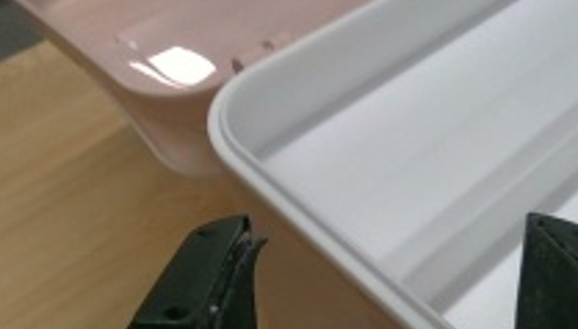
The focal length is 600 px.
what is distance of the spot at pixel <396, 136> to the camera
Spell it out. Eight inches
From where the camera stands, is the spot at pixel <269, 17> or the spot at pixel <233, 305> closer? The spot at pixel <233, 305>
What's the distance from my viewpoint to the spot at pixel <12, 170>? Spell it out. Fourteen inches
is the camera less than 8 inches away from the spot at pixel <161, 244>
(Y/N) N
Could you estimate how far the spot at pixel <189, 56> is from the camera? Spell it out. Ten inches
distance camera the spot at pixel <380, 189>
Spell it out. Seven inches
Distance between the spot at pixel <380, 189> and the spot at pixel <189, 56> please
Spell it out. Five inches
